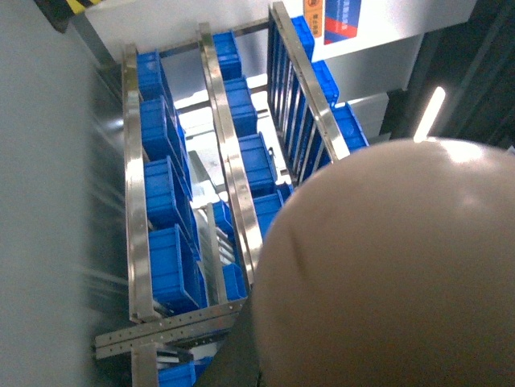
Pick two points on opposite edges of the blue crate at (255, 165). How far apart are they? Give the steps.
Real size ≈ 15.0 cm
Endpoints: (244, 168), (271, 161)
Size in pixels = √((271 - 244)² + (168 - 161)²) = 28 px
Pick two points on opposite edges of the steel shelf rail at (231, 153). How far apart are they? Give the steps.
Real size ≈ 11.3 cm
Endpoints: (220, 156), (240, 151)
Size in pixels = √((240 - 220)² + (156 - 151)²) = 21 px
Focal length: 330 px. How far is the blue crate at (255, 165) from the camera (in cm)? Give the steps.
Distance = focal length · real size / size in pixels = 330 · 15.0 / 28 = 176.8 cm
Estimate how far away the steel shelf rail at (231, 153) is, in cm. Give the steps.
Distance = focal length · real size / size in pixels = 330 · 11.3 / 21 = 177.6 cm
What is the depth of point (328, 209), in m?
0.07
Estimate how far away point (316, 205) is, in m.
0.07
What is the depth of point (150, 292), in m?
1.46
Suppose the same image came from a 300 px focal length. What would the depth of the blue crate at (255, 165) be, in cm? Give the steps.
Distance = focal length · real size / size in pixels = 300 · 15.0 / 28 = 160.7 cm
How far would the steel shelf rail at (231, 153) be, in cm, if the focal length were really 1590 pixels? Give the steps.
Distance = focal length · real size / size in pixels = 1590 · 11.3 / 21 = 855.6 cm
